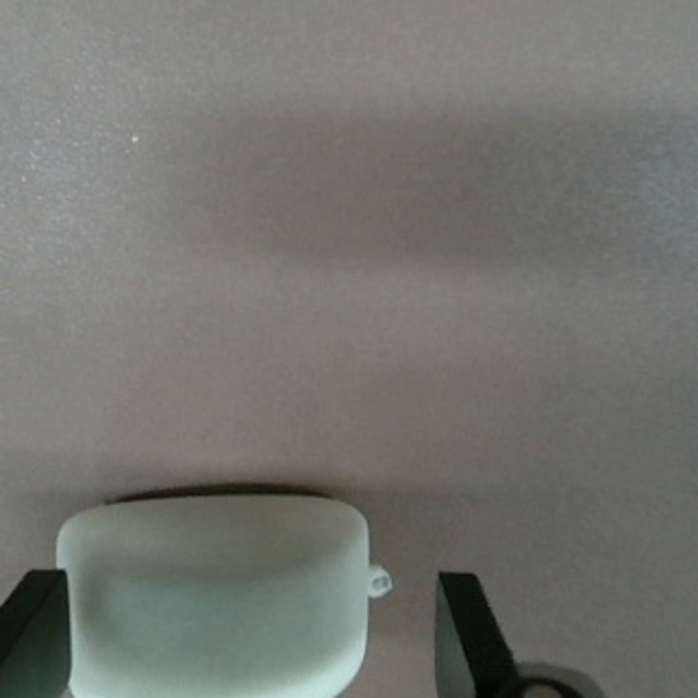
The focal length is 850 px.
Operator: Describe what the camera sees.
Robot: A pale, smooth, rounded case-like object with a small loop on its side sits on a plain grey-brown surface. Dark gripper fingers show at the lower left and lower right. The rest of the surface is mostly bare, with soft shadows and a few bright specks.
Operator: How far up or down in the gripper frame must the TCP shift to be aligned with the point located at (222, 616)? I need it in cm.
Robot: up 1.3
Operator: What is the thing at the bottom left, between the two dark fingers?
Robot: It is a pale, rounded case that looks like an earbud case cover.
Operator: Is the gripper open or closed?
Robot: The gripper is open, with its fingers spread apart.
